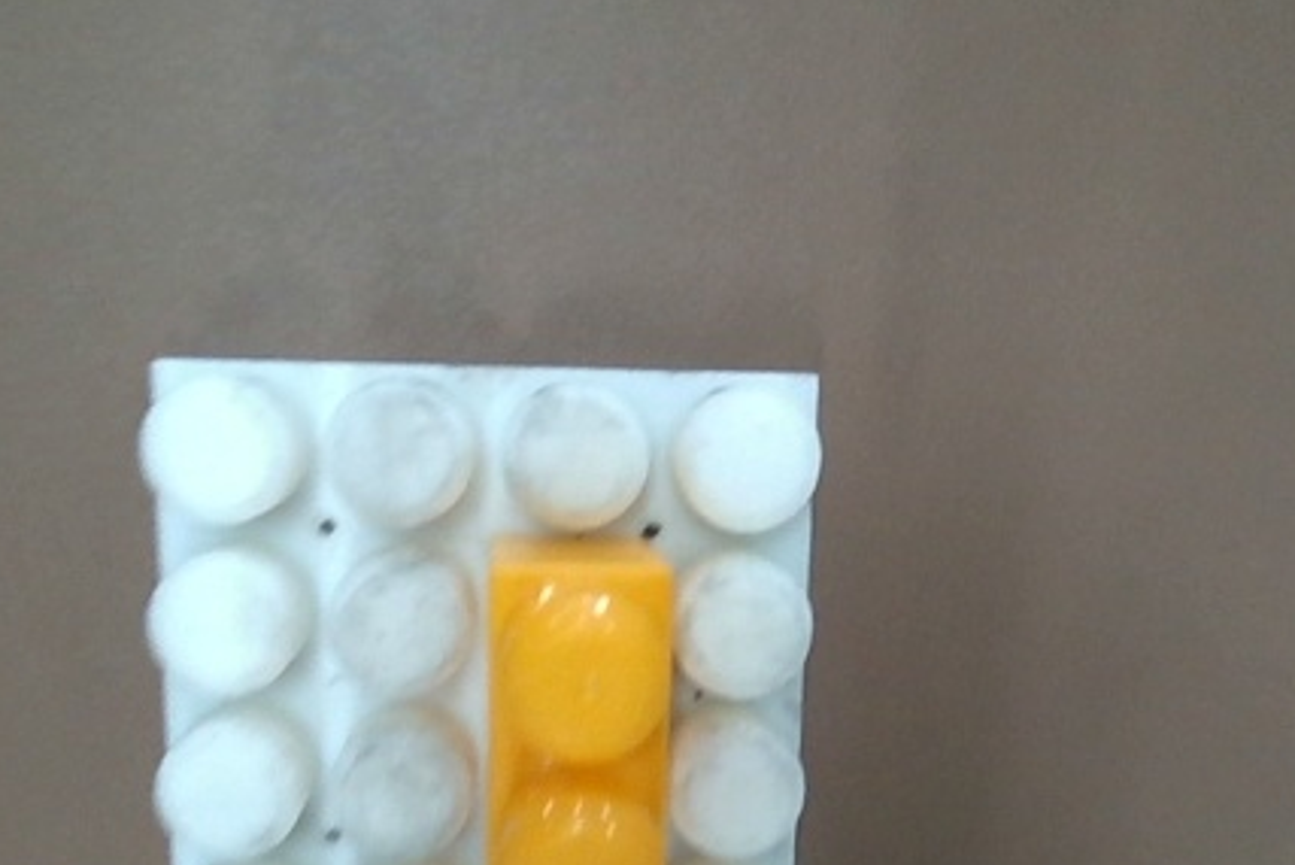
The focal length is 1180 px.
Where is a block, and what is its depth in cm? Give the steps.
Pixel: (580, 739)
Endpoints: (492, 745), (668, 745)
Apparent span = 668 - 492 = 176 px
Physical span ≈ 2.9 cm
Distance = focal length · physical span / apparent span = 1180 · 2.9 / 176 = 19.4 cm
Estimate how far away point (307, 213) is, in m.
0.226
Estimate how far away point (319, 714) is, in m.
0.230
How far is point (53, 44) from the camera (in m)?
0.219
